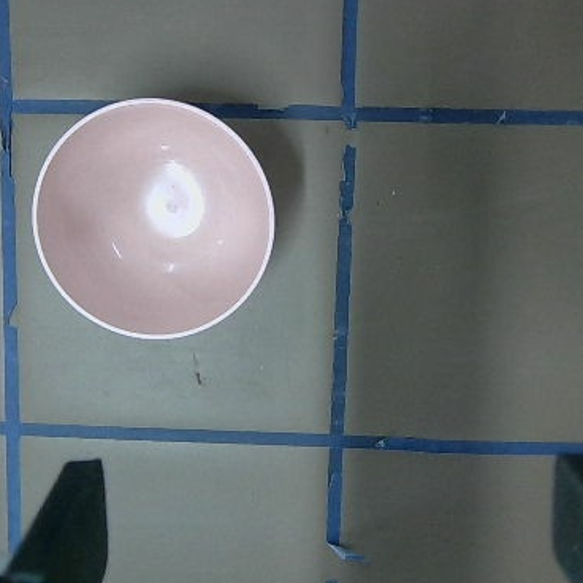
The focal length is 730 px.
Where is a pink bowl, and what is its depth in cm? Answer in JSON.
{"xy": [152, 214], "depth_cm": 51.5}
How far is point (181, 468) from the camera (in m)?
0.546
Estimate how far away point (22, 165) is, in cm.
52.0
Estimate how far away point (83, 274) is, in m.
0.488
